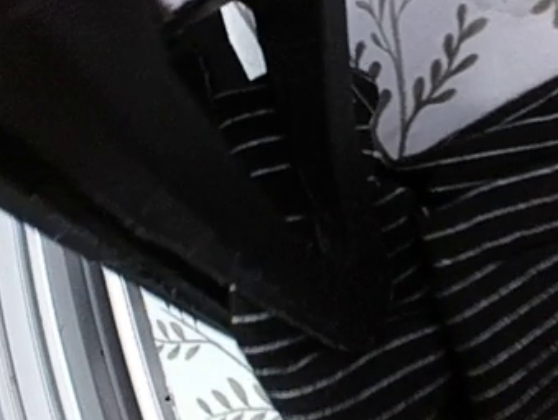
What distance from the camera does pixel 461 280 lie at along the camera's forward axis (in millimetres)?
98

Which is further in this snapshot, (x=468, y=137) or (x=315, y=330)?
(x=468, y=137)

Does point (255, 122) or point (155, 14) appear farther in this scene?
point (255, 122)

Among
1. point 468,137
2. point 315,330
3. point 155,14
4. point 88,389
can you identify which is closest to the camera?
point 155,14

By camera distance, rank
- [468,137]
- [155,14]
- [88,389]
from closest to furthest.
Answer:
[155,14] < [468,137] < [88,389]

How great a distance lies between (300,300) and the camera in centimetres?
8.0

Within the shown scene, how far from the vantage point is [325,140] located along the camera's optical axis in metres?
0.090

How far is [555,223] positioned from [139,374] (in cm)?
15.1

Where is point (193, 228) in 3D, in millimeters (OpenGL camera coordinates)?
(-10, -2, -68)

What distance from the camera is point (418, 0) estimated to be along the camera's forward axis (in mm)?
125

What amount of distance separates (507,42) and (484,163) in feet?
0.099

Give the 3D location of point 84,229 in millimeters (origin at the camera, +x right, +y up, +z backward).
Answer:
(-28, -3, -78)

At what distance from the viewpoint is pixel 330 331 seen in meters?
0.086

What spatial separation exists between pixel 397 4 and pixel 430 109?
0.029 m

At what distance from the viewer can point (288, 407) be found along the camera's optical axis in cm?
9.1

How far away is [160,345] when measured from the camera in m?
0.161

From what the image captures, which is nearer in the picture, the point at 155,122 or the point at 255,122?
the point at 155,122

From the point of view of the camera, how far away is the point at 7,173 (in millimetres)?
72

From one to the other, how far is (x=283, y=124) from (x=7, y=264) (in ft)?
0.557

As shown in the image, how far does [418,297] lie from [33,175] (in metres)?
0.068

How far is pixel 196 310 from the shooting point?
0.301ft

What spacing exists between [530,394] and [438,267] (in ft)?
0.098

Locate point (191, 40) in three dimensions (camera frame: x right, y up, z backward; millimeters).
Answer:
(-17, 31, -101)
